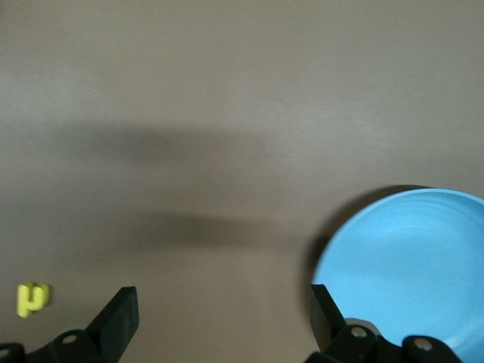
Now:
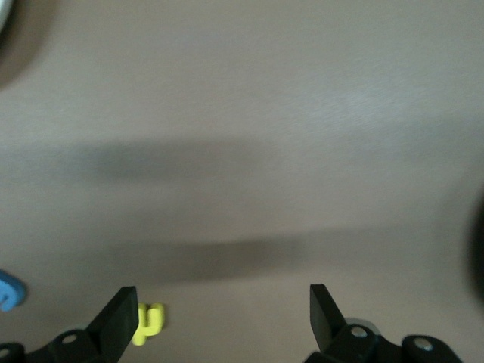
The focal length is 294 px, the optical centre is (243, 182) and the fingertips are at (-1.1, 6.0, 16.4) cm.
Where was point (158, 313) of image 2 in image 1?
[41, 292]
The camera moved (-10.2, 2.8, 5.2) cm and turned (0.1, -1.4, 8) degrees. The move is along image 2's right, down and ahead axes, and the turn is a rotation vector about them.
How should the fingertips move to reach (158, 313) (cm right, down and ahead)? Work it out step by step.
In image 1: (41, 292)
Lens distortion: small
Without the rotation = (41, 292) rotated by (-0.1, 1.4, -8) degrees = (68, 317)
Parallax in x = 68 - 158 = -90 px
Pixels from centre = 68 - 243 = -175 px
Depth = (focal length * move right - pixels from centre * move ahead) / parallax = (294 * (-10.2) - (-175) * 5.2) / (-90) = (-2998.8 - (-910)) / (-90) = -2088.8 / (-90) = 23.2 cm
Right of the camera = (x - centre x) * depth / focal length = (158 - 243) * 23.2 / 294 = -6.7 cm
Down from the camera = (y - centre y) * depth / focal length = (313 - 182) * 23.2 / 294 = 10.3 cm
Offset = (right, down, depth) - fingertips = (-6.7, 10.3, 23.2) - (-1.1, 6.0, 16.4) = (-5.6, 4.3, 6.8) cm
Between the fingers? no
